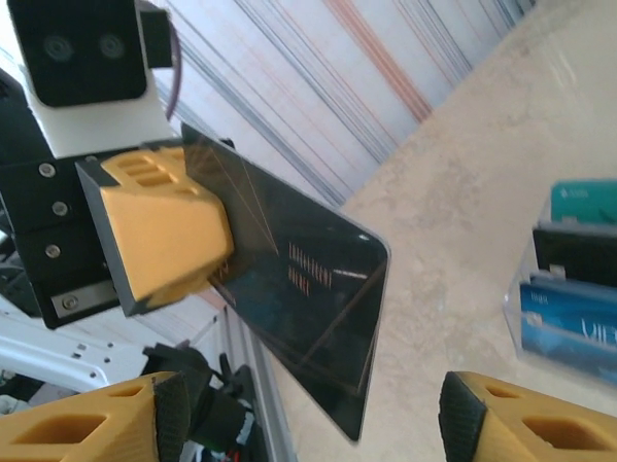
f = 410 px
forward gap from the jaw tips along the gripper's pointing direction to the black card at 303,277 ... 0.9 cm
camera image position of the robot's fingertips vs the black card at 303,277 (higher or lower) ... lower
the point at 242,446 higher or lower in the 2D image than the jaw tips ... lower
